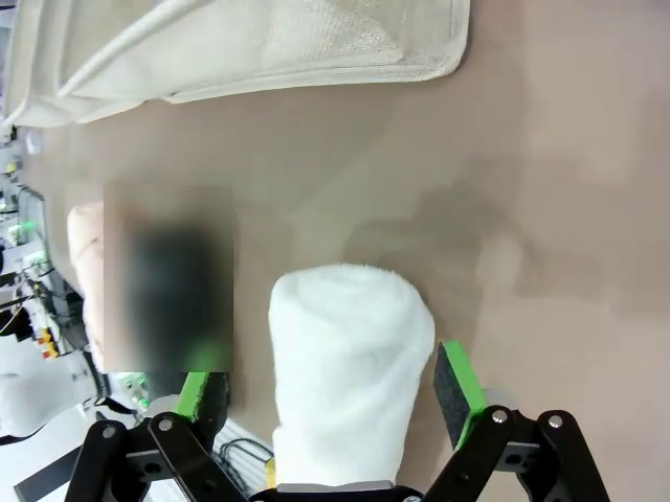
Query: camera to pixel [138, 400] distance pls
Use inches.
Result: ~29.3 inches
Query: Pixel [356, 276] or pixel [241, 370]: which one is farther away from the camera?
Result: pixel [241, 370]
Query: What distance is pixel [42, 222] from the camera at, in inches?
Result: ~54.5 inches
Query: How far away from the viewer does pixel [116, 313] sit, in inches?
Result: ~15.3 inches
